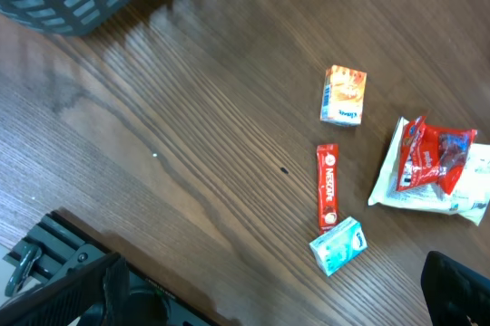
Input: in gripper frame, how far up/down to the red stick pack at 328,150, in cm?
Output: Move 9.3 cm down.
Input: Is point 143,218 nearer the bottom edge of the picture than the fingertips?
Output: No.
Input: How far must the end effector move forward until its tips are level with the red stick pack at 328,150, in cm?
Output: Approximately 30.8 cm.
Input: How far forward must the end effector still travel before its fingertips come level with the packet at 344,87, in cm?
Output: About 33.2 cm, forward only.
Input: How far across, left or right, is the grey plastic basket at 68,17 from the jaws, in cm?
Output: Should be 19.0 cm to the left.
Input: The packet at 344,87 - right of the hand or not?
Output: yes
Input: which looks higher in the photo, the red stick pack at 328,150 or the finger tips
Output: In the photo, the red stick pack at 328,150 appears higher than the finger tips.
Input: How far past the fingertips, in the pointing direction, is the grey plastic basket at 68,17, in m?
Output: 0.229 m more.
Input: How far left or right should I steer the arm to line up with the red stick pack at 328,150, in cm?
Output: 7.4 cm to the right, roughly.
